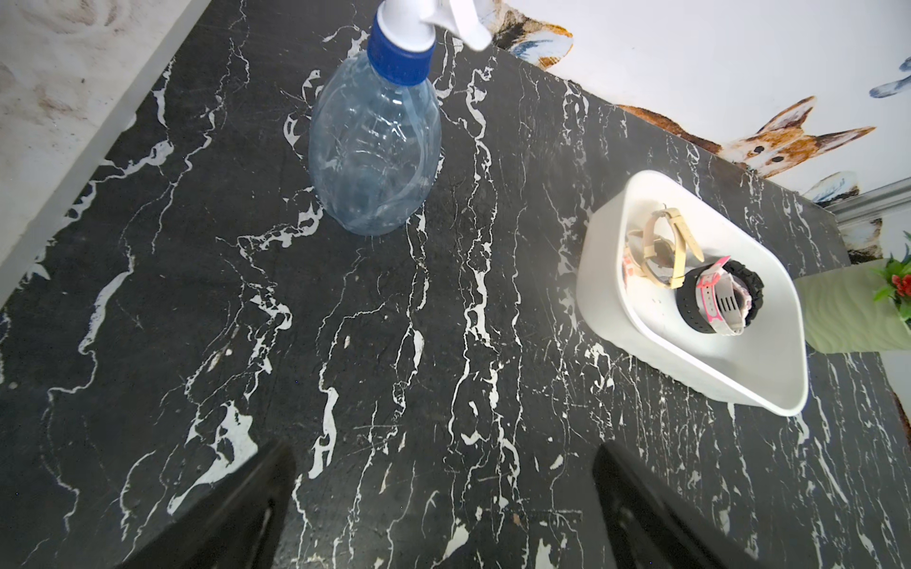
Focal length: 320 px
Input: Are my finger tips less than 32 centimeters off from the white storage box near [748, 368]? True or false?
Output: False
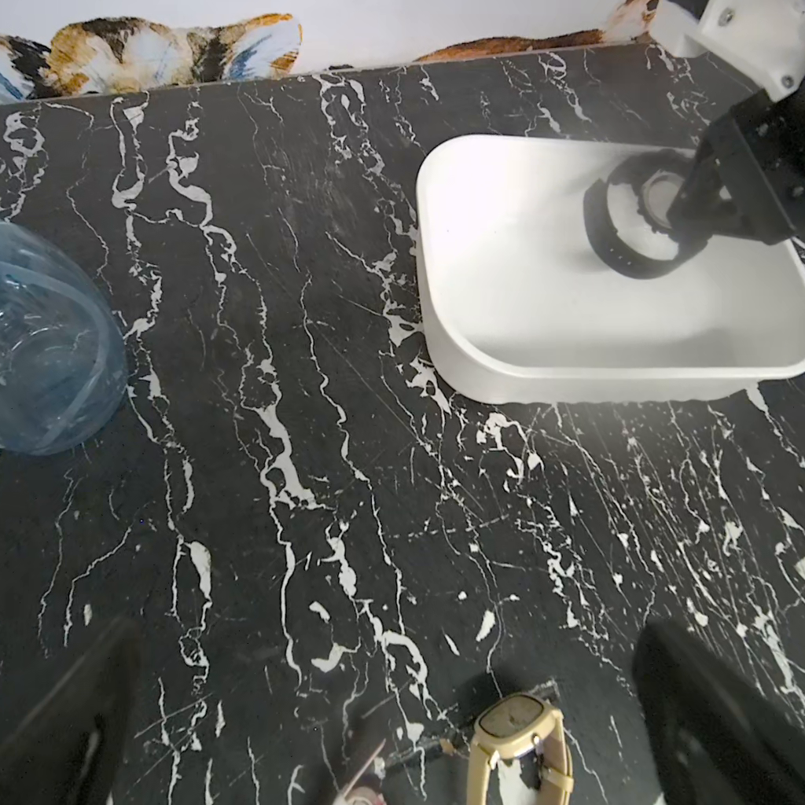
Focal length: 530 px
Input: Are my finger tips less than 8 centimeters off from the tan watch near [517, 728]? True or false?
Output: False
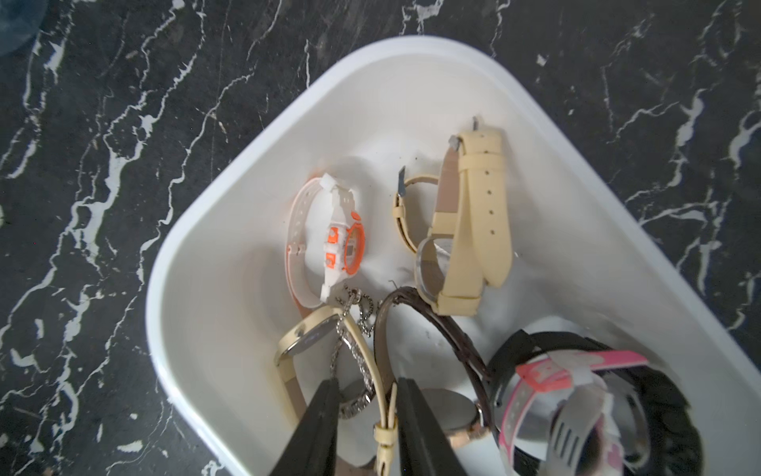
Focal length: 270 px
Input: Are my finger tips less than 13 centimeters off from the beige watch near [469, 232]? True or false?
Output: True
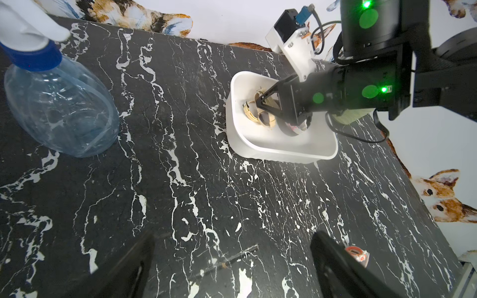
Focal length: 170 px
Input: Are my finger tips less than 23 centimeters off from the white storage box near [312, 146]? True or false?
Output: False
